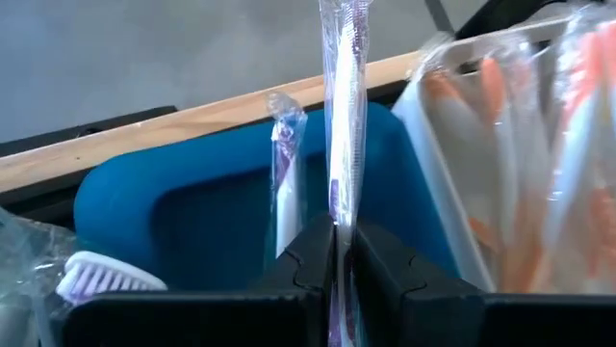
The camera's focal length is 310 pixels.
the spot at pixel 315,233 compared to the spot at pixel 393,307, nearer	the spot at pixel 393,307
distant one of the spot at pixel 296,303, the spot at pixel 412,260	the spot at pixel 412,260
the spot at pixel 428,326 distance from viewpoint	5 centimeters
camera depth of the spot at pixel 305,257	7 centimeters
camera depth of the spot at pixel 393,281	6 centimeters
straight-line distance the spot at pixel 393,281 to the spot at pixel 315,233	3 centimeters
